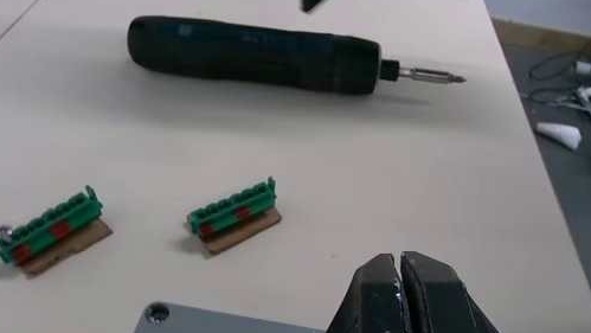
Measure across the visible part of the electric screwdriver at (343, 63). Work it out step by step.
Real size ≈ 23.1 cm
Edge pixels: (128, 40), (462, 77)
Size in the image = √((462 − 128)² + (77 − 40)²) = 336 px
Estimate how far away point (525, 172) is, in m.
0.292
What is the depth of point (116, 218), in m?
0.228
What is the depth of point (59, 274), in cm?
20.5
